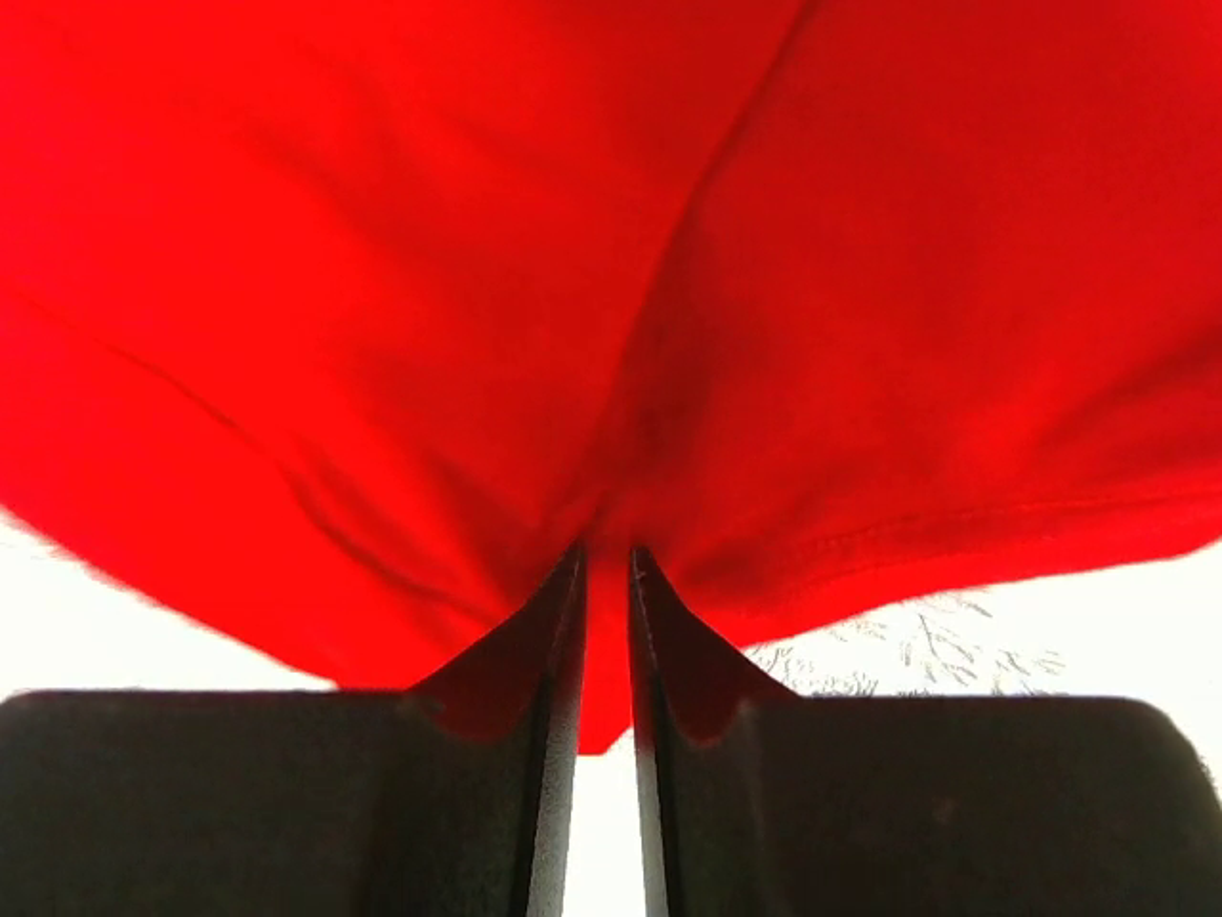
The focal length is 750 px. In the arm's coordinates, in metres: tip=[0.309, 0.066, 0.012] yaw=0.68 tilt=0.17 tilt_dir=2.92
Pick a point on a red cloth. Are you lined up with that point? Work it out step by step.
Red cloth: pixel (821, 300)
Going straight down, the gripper lands at: (604, 563)
Error right in the picture ≈ 0.032 m
Error up in the picture ≈ 0.059 m
Picture right, in the arm's axes = (cos(yaw), sin(yaw)) = (cos(0.68), sin(0.68)) = (0.778, 0.629)
Picture up, in the arm's axes = (-sin(yaw), cos(yaw)) = (-0.629, 0.778)
Move = error right · picture right + error up · picture up = 0.032 · (0.778, 0.629) + 0.059 · (-0.629, 0.778) = (-0.012, 0.066) m
Goal = tip + move = (0.309, 0.066) + (-0.012, 0.066) = (0.297, 0.132) m
Distance to move = √((-0.012)² + 0.066²) = 0.067 m
Lined up (within 0.02 m)? 0.067 ≥ 0.02, so no
